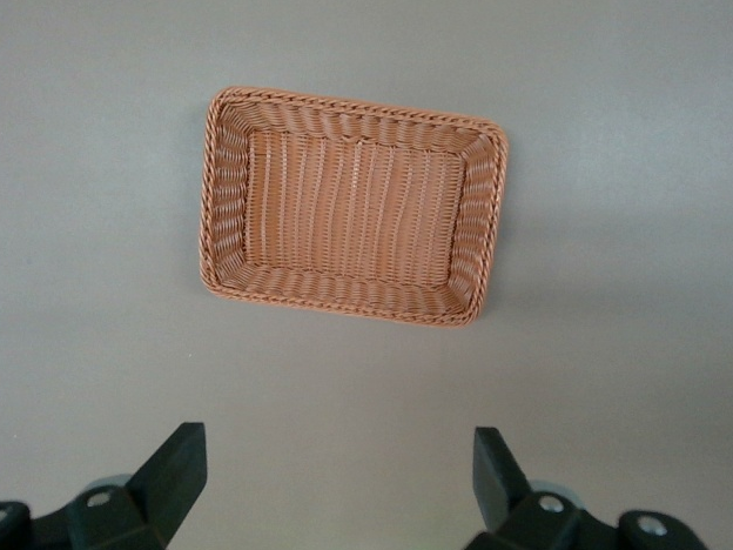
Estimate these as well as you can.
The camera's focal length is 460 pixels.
**Question:** Depth reading at the spot at pixel x=96, y=498?
**Answer:** Around 10.3 cm

**Question:** Depth reading at the spot at pixel x=596, y=223?
**Answer:** Around 59.0 cm

**Question:** Depth reading at the spot at pixel x=712, y=469?
**Answer:** Around 64.7 cm

**Question:** Depth reading at the spot at pixel x=85, y=102?
**Answer:** Around 57.8 cm

